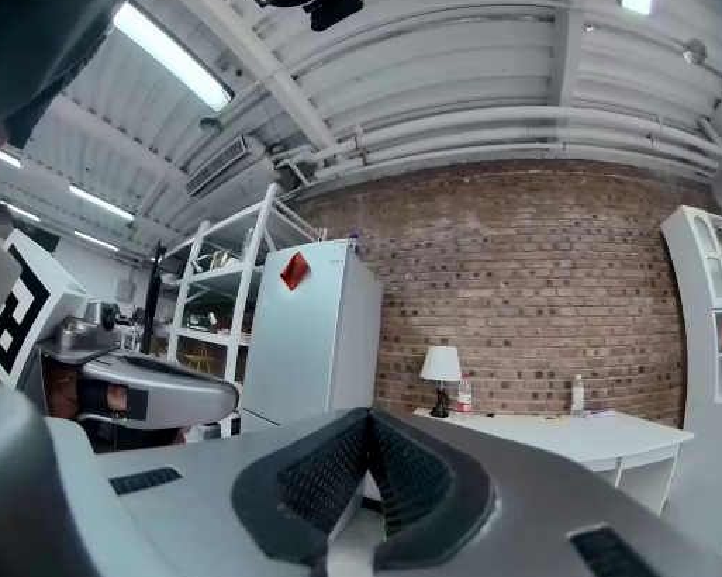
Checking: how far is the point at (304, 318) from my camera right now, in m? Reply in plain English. In this image, the depth of the point at (304, 318) is roughly 0.86 m.
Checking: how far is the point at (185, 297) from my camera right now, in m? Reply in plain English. In this image, the depth of the point at (185, 297) is roughly 1.44 m.
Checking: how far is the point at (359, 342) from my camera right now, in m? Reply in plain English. In this image, the depth of the point at (359, 342) is roughly 0.99 m.
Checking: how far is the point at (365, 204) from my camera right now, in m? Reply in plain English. In this image, the depth of the point at (365, 204) is roughly 1.72 m.
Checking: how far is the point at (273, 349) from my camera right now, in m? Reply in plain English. In this image, the depth of the point at (273, 349) is roughly 0.89 m.
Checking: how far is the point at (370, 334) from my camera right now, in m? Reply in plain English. In this image, the depth of the point at (370, 334) is roughly 1.14 m.
